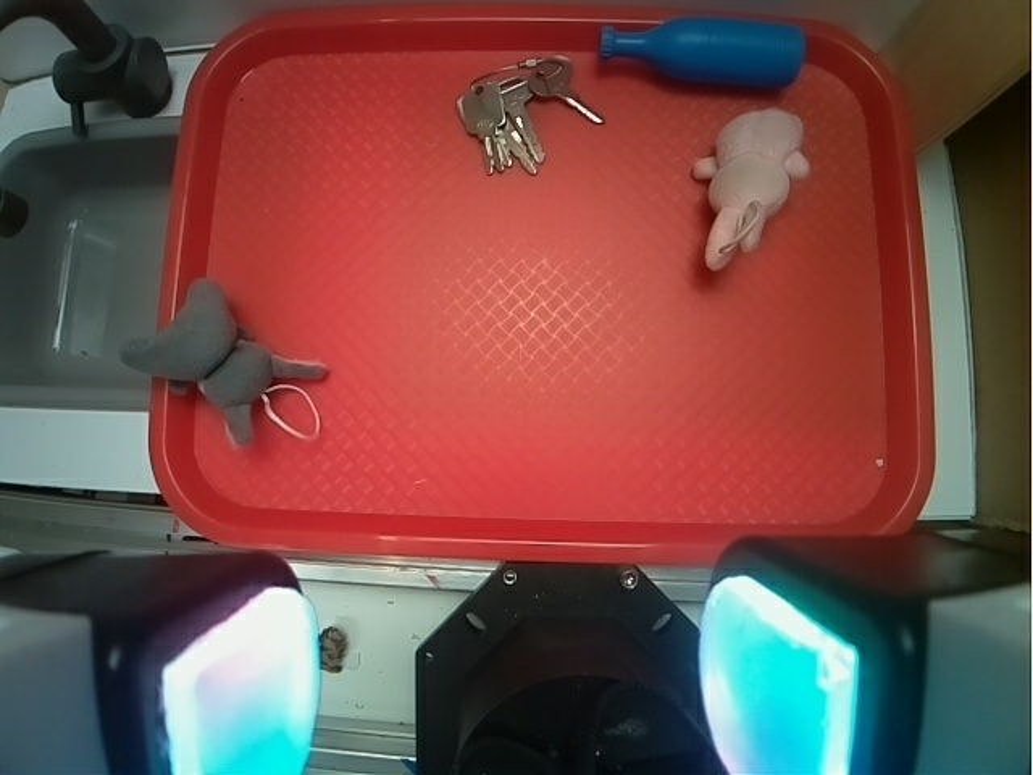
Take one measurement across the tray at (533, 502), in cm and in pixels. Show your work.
Real size ~ 41.3 cm
Edge pixels: (165, 273), (925, 292)
Size in pixels = sqrt((925 - 165)**2 + (292 - 273)**2) = 760 px
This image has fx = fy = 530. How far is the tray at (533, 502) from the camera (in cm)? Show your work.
Depth = focal length * real size / size in pixels = 530 * 41.3 / 760 = 28.8 cm
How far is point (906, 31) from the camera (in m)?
0.265
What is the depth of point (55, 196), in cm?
31.1
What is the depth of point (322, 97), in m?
0.304
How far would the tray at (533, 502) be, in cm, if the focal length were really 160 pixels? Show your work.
Depth = focal length * real size / size in pixels = 160 * 41.3 / 760 = 8.7 cm
